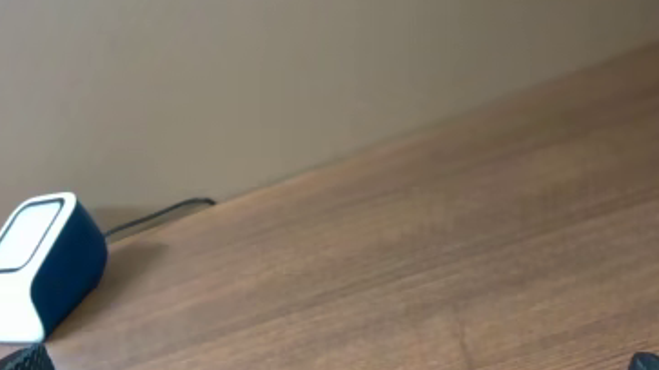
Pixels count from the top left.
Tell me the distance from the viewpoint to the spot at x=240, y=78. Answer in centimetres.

roughly 59.2 cm

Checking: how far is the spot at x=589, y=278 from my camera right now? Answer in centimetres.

roughly 35.7 cm

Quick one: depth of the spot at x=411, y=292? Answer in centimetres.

roughly 40.7 cm

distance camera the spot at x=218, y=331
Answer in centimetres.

roughly 44.6 cm

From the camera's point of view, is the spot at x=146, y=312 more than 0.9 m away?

no

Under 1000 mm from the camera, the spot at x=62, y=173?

yes

